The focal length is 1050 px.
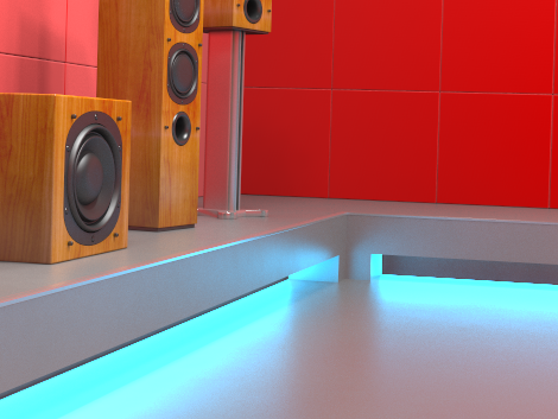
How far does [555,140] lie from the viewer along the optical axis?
449 cm

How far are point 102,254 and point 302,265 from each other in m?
1.07

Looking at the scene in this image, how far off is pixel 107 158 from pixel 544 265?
2045 mm

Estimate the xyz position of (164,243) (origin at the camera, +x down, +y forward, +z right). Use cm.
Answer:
(9, 275, -29)

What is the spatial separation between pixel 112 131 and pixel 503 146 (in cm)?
247

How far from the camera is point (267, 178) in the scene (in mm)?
4908

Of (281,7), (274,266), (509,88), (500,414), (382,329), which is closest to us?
(500,414)

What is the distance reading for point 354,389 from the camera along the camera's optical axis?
2269 mm

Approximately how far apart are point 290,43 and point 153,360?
2576 millimetres

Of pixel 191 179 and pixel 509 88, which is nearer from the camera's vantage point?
pixel 191 179

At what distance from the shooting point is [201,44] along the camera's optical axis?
10.4ft

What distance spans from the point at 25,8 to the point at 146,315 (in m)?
1.35

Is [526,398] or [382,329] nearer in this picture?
[526,398]

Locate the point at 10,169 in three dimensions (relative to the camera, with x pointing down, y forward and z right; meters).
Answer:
(-0.09, 2.30, -0.57)

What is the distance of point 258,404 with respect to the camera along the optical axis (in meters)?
2.14

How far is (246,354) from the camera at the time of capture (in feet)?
8.59

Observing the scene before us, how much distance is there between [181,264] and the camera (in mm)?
2493

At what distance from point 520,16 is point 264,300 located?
1906mm

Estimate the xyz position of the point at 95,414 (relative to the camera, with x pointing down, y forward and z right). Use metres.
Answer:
(0.39, 2.06, -0.34)

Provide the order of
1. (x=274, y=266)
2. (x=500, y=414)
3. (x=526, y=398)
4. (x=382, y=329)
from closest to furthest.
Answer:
1. (x=500, y=414)
2. (x=526, y=398)
3. (x=382, y=329)
4. (x=274, y=266)

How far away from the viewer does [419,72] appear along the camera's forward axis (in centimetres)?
466

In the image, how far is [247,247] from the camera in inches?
115
